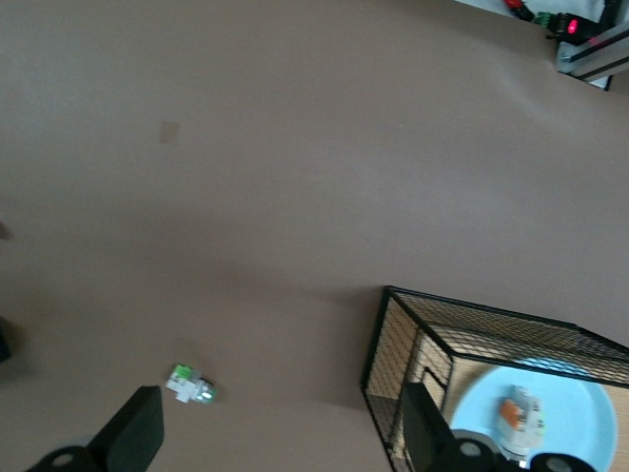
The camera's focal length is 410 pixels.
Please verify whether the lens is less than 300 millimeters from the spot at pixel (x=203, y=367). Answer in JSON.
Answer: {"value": false}
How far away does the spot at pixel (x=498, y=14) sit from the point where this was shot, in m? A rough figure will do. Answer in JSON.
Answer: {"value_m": 0.55}
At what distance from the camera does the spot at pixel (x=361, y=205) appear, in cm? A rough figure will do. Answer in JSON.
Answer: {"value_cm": 57}
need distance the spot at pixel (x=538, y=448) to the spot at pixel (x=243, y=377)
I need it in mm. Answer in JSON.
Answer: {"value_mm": 378}
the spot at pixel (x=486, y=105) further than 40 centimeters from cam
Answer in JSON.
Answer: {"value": true}
